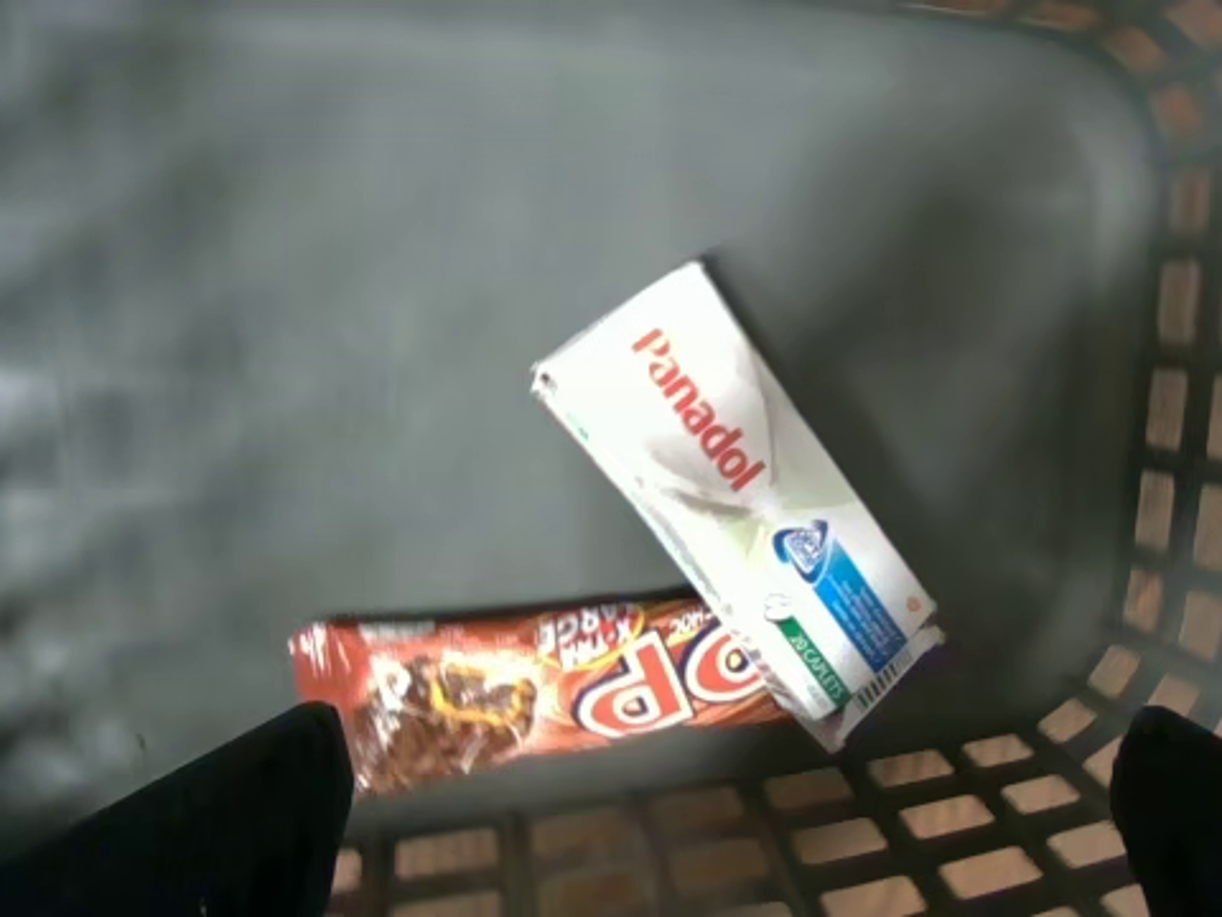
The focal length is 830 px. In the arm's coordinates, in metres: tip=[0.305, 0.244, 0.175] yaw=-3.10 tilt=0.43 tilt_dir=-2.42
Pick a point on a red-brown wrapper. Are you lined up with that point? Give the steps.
Red-brown wrapper: pixel (462, 696)
Spot straight below the gripper: (545, 478)
Error right in the image: about -0.027 m
Error up in the image: about -0.057 m
Image right, in the arm's axes = (cos(yaw), sin(yaw)) = (cos(-3.10), sin(-3.10)) = (-0.999, -0.042)
Image up, in the arm's axes = (-sin(yaw), cos(yaw)) = (0.042, -0.999)
Move = error right * image right + error up * image up = -0.027 * (-0.999, -0.042) + (-0.057) * (0.042, -0.999) = (0.025, 0.058) m
Target = tip + move = (0.305, 0.244) + (0.025, 0.058) = (0.330, 0.302) m
Length of the move = sqrt(0.025^2 + 0.058^2) = 0.063 m
Lined up (within 0.02 m)? 0.063 >= 0.02, so no
